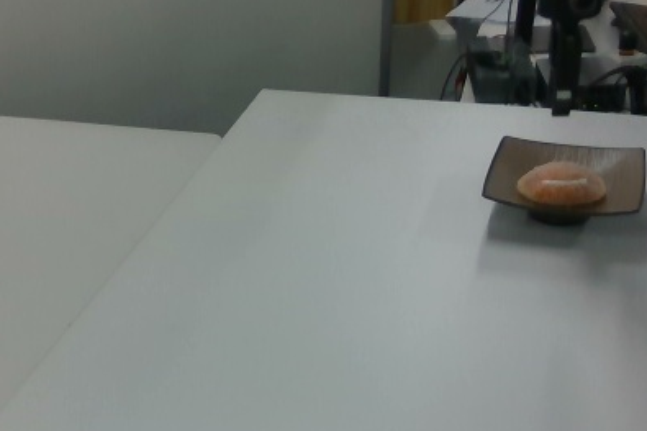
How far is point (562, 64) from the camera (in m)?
1.204
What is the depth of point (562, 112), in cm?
125.2
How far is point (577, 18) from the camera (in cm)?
120.3
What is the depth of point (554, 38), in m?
1.237
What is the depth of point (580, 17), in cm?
120.1
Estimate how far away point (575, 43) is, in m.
1.189
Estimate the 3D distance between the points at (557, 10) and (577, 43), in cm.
5.1
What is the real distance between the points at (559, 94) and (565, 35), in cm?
7.0
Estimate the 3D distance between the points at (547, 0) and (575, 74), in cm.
9.6
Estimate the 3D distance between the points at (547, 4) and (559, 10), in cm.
1.7
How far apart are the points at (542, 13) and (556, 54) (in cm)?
5.2
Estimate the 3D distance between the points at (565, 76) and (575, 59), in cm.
13.0
